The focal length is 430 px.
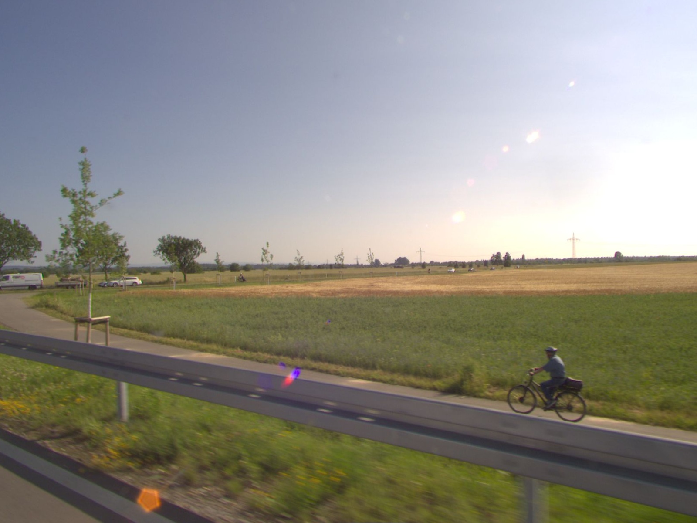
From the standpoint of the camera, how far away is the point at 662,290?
1695 inches

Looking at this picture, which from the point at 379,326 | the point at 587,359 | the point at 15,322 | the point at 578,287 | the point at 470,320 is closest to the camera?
the point at 587,359

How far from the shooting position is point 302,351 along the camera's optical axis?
1747cm

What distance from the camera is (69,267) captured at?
1105 cm

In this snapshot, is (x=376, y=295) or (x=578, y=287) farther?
(x=578, y=287)

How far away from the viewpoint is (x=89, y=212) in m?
11.2

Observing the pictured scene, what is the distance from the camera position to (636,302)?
34.9 metres

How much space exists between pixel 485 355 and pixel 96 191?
44.7 ft

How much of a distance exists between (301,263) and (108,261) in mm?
65138

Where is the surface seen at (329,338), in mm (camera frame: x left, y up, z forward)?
(819, -3301, 19038)

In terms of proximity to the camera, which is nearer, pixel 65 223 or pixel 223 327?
pixel 65 223

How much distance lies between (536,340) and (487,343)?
2.20 m

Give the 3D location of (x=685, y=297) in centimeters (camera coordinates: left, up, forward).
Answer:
(-3019, -307, 3644)

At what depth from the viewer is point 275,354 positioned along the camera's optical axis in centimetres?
1795

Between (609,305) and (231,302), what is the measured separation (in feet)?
99.0

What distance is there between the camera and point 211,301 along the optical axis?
121 feet

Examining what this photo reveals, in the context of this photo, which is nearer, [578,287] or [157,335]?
[157,335]

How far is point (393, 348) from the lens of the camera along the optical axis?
55.1ft

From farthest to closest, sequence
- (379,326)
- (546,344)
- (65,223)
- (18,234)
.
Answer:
(18,234) → (379,326) → (546,344) → (65,223)

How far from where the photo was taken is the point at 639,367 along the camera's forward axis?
13.9 m

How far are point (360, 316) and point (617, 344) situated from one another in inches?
566

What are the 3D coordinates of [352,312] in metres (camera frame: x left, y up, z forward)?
(-0.33, -3.38, 29.36)

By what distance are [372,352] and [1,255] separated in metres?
79.5
